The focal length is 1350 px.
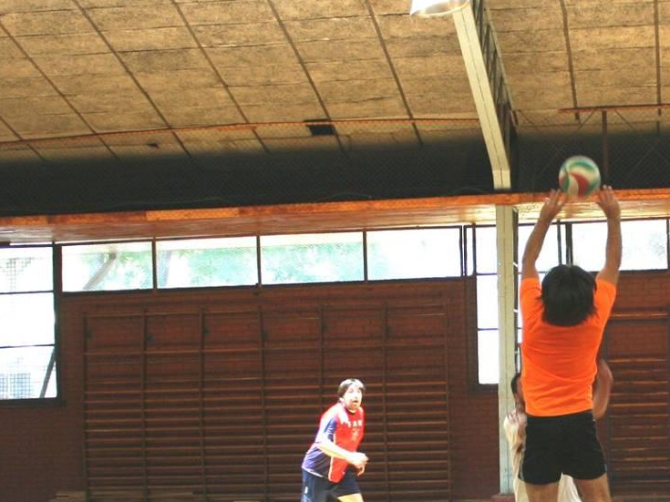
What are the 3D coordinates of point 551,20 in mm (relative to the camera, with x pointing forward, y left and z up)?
(14045, -2241, 2390)

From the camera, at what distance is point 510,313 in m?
14.9

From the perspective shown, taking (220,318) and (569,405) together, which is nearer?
(569,405)

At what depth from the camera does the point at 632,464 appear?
16.8m

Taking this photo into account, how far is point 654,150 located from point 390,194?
3.25 metres

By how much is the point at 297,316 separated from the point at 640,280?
14.8 ft

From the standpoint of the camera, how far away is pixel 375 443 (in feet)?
57.5

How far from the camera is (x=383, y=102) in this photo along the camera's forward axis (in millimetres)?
15674

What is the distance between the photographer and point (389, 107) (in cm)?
1575

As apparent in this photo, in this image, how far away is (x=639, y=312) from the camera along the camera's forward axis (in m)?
16.8

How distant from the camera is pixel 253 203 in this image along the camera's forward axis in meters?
16.6

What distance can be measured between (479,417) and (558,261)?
2.29 metres

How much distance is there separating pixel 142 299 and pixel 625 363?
649cm

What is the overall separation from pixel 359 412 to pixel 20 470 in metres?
8.30

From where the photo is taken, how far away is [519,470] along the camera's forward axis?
6088 millimetres

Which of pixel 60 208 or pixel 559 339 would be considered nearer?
pixel 559 339

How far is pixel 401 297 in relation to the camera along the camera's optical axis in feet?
58.0

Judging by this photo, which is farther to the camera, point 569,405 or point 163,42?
point 163,42

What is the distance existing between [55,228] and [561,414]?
12.3 metres

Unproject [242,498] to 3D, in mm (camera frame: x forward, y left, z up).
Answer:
(17924, 1195, -3260)

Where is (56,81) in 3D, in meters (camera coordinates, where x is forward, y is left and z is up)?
(15.89, 3.02, 1.84)

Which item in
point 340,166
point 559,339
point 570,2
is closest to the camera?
point 559,339

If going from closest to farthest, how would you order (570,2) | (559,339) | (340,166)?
(559,339) → (570,2) → (340,166)
